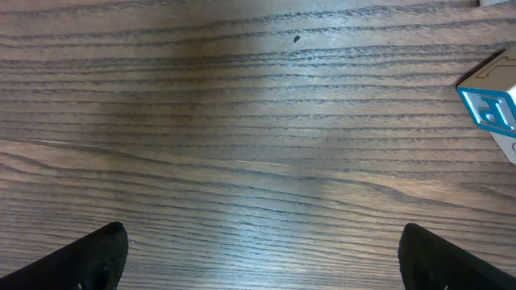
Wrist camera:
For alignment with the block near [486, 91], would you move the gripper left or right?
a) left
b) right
b
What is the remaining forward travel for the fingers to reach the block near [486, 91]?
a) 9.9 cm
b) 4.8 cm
b
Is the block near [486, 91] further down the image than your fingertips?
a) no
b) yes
a
